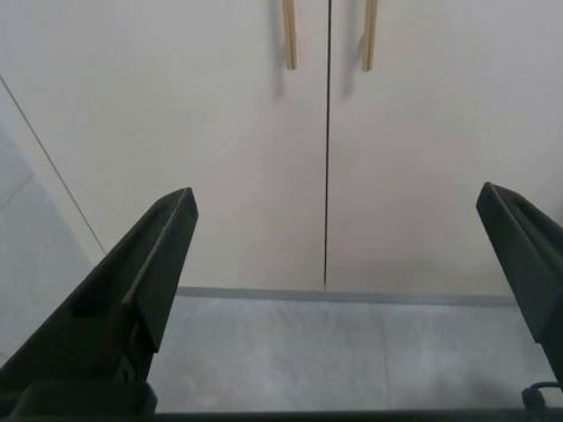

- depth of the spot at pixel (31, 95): 0.490 meters
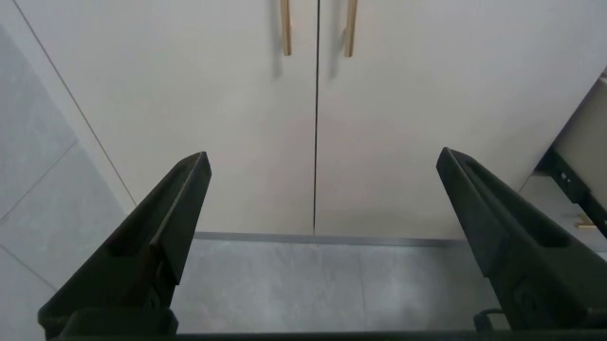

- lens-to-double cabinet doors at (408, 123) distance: 0.493 meters
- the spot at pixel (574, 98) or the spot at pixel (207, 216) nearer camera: The spot at pixel (574, 98)
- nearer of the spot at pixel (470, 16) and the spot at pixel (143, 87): The spot at pixel (470, 16)
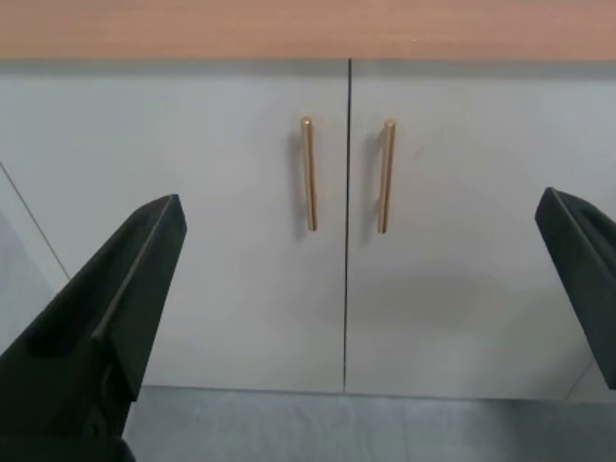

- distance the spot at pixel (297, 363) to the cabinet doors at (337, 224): 0.331 meters
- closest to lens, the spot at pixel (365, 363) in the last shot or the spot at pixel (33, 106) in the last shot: The spot at pixel (33, 106) in the last shot
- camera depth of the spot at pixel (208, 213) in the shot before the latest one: 0.671 meters
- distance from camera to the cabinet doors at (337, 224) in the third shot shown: 0.565 meters
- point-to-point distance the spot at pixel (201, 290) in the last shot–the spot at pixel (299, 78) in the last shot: 0.354 meters
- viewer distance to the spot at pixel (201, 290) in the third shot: 0.672 meters
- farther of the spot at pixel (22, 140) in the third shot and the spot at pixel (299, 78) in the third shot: The spot at pixel (22, 140) in the third shot
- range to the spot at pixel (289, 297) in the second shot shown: 0.723 meters
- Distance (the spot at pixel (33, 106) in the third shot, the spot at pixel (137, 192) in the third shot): 0.131 meters
